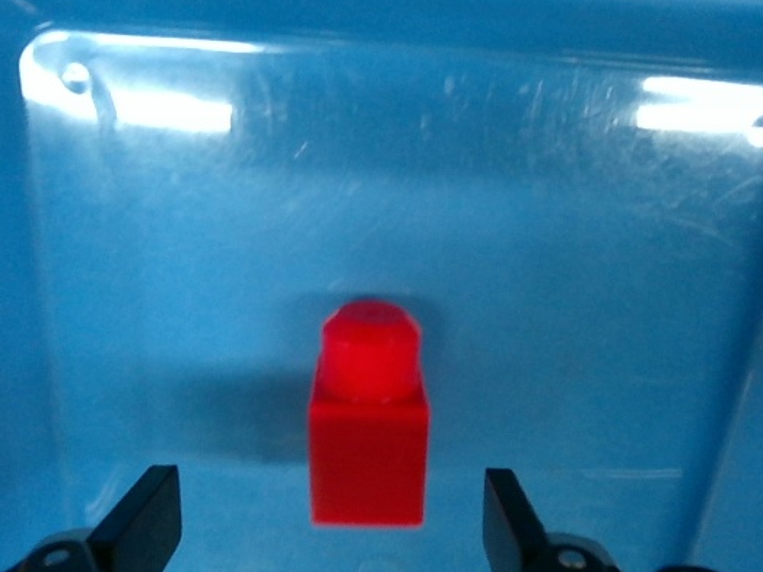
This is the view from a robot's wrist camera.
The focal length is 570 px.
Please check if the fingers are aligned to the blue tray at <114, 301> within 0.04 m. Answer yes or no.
No
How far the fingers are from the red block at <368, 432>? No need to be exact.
About 4 cm straight-line.
